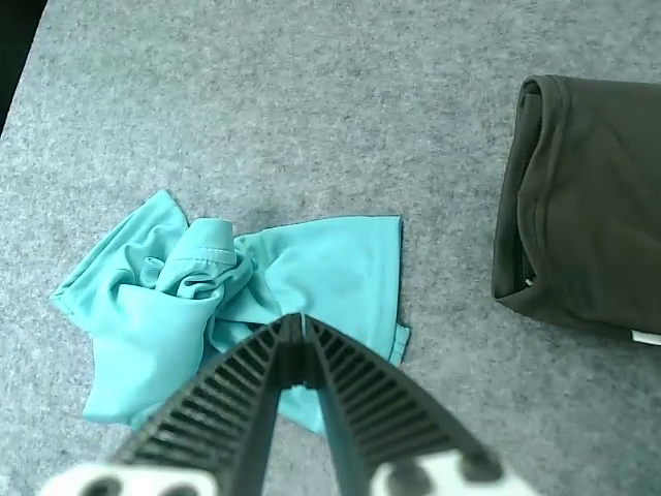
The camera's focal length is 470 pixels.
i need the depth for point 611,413 0.272 meters
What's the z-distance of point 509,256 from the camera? 0.300 meters
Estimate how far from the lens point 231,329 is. 0.309 meters
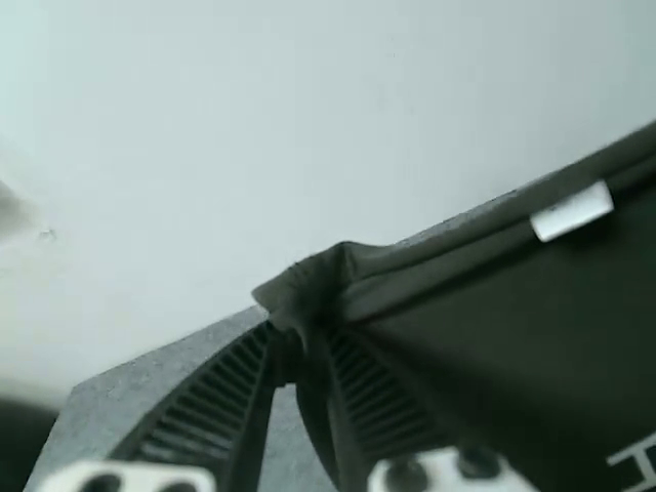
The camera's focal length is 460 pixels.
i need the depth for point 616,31 0.383 meters
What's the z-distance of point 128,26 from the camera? 0.365 meters
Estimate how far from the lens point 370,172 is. 0.443 meters
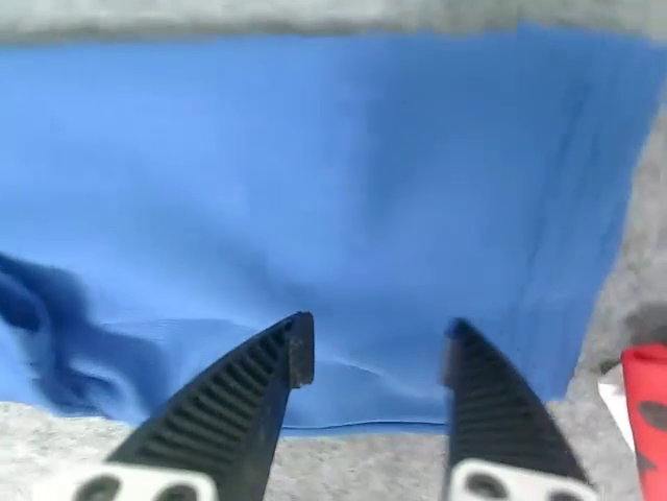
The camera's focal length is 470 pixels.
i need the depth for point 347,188 0.151 meters
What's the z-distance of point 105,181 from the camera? 0.154 meters
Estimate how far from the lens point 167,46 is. 0.134 meters
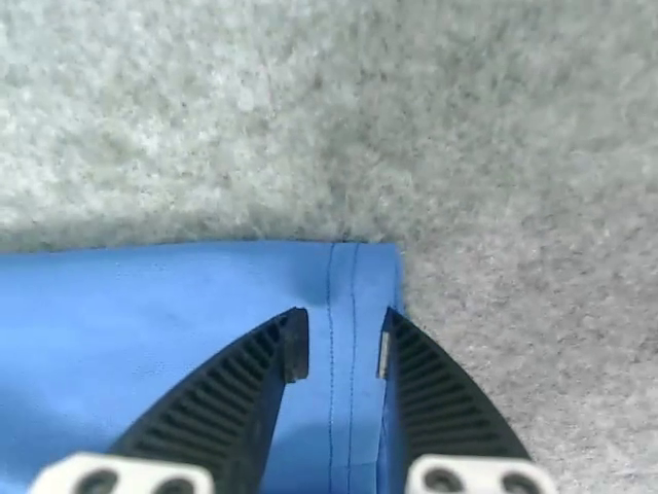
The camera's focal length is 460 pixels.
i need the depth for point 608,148 0.126 meters
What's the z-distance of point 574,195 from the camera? 0.132 meters
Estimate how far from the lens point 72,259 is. 0.138 meters
